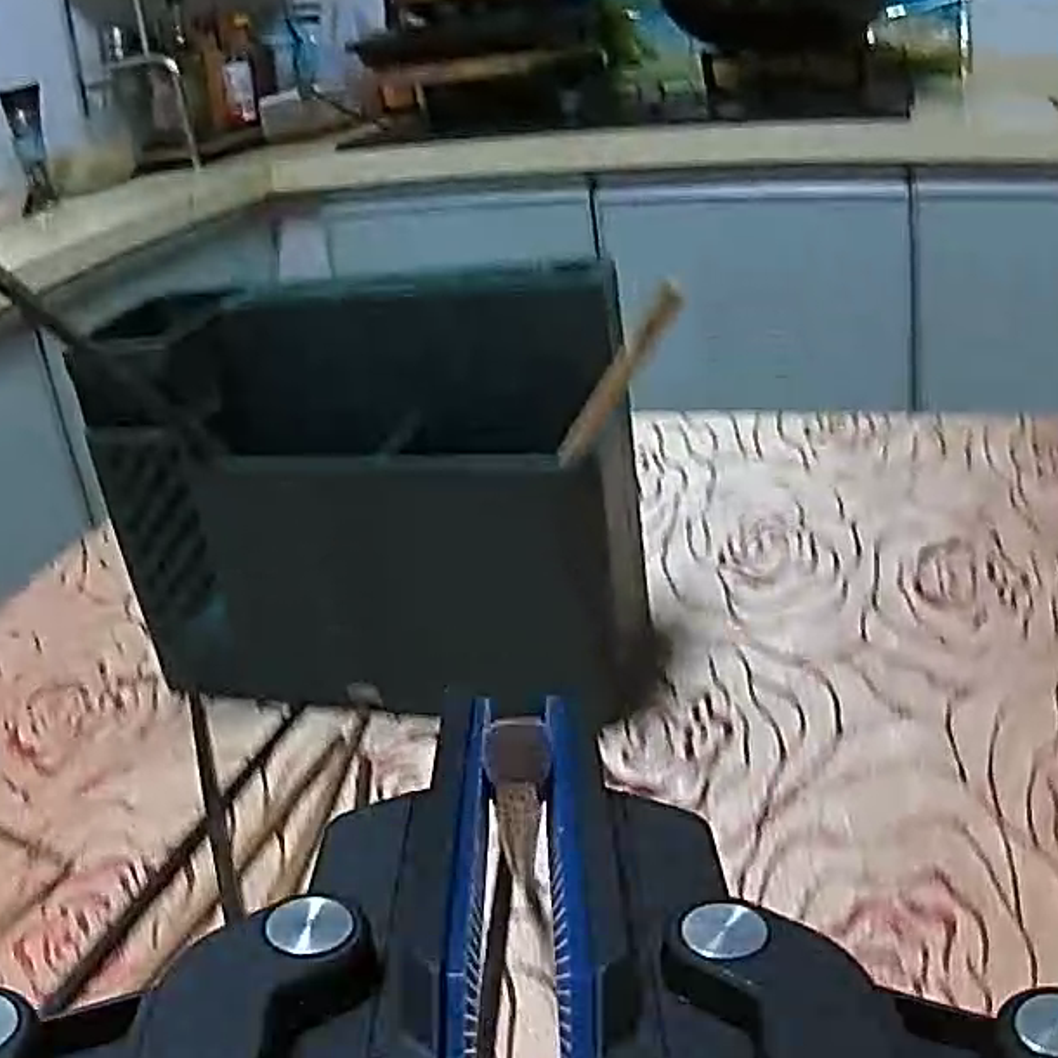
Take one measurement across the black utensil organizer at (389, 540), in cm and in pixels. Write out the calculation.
Actual size: about 17.1 cm
Edge pixels: (362, 707), (374, 277)
Apparent size = sqrt((374 - 362)^2 + (707 - 277)^2) = 430 px
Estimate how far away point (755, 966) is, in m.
0.07
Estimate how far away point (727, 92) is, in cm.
136.3
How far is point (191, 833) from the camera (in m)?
0.37
